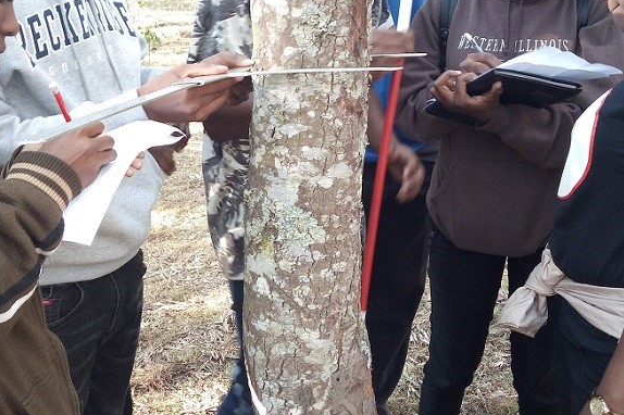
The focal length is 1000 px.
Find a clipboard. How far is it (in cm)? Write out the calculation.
Location: (510, 91)
Opposite edges: (425, 104), (579, 83)
Apparent size = √((579 − 425)² + (104 − 83)²) = 155 px
Real size ≈ 31.1 cm
Depth = focal length × real size ÷ apparent size = 1000 × 31.1 ÷ 155 = 200.6 cm
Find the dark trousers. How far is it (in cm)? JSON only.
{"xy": [464, 354], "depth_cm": 223.6}
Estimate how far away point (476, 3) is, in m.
2.213
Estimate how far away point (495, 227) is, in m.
2.142
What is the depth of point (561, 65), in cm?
190.0
